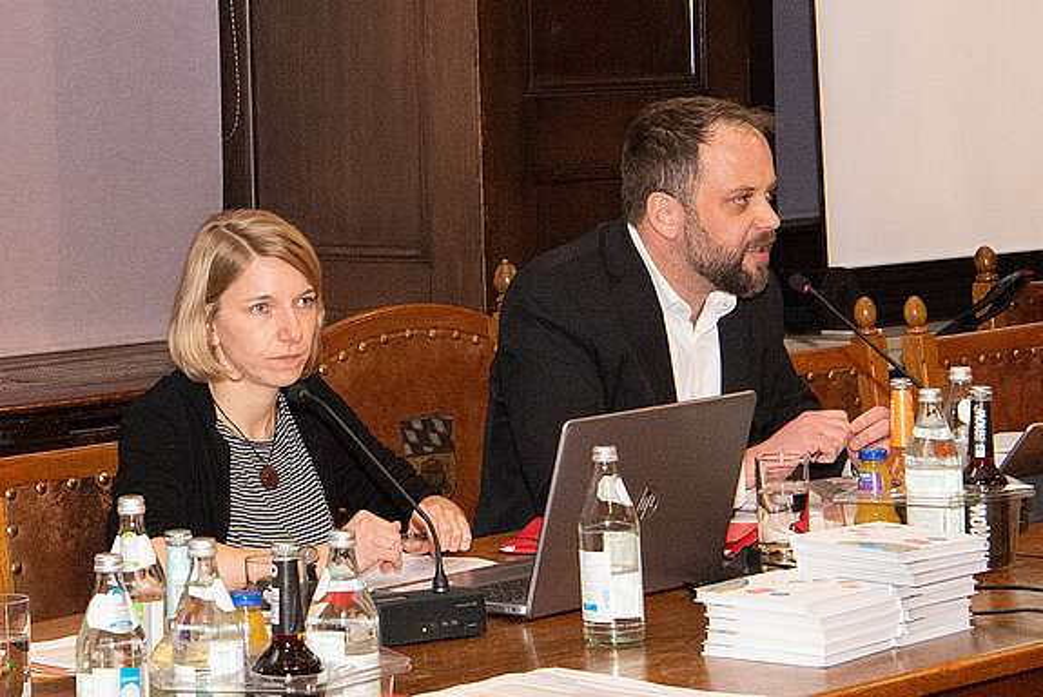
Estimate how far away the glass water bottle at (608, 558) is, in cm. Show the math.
Endpoints: (605, 445), (614, 645)
Real size ≈ 21.7 cm
Size in the image = √((614 − 605)² + (645 − 445)²) = 200 px
Focal length ≈ 3580 px
Depth = focal length × real size ÷ size in the image = 3580 × 21.7 ÷ 200 = 388.4 cm
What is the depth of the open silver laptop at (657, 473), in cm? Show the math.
Endpoints: (458, 584), (755, 396)
Real size ≈ 39.4 cm
Size in the image = √((755 − 458)² + (584 − 396)²) = 352 px
Depth = focal length × real size ÷ size in the image = 3580 × 39.4 ÷ 352 = 400.7 cm
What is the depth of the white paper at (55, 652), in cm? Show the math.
Endpoints: (29, 655), (75, 655)
Real size ≈ 5.0 cm
Size in the image = 75 − 29 = 46 px
Depth = focal length × real size ÷ size in the image = 3580 × 5.0 ÷ 46 = 389.1 cm
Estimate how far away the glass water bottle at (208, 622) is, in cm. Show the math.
Endpoints: (207, 537), (207, 687)
Real size ≈ 14.8 cm
Size in the image = 687 − 537 = 150 px
Depth = focal length × real size ÷ size in the image = 3580 × 14.8 ÷ 150 = 353.2 cm
